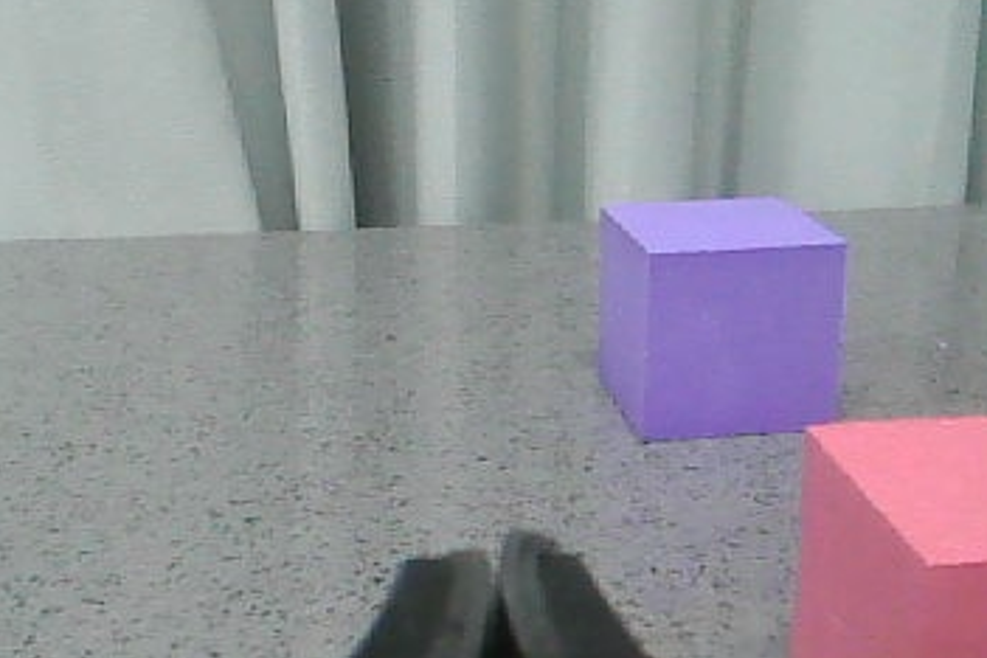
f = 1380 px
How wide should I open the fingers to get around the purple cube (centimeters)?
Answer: 7.8 cm
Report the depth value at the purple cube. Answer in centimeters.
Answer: 40.2 cm
